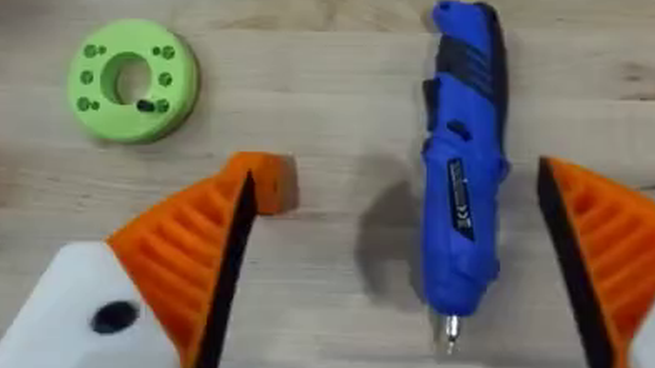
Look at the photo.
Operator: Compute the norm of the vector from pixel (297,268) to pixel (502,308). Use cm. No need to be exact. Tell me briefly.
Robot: Just about 14 centimeters.
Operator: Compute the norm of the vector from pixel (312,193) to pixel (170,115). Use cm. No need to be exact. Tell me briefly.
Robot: Just about 11 centimeters.
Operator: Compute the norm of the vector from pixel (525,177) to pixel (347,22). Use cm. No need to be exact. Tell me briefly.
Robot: Just about 17 centimeters.
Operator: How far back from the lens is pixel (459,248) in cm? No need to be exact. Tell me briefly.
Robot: 37 centimeters from the camera.
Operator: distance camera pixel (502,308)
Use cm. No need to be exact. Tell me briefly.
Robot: Roughly 40 centimeters from the viewpoint.
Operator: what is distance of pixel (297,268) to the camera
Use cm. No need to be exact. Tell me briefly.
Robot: About 43 centimeters from the camera.
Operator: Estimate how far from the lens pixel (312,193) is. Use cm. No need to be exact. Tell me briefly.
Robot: Close to 43 centimeters.
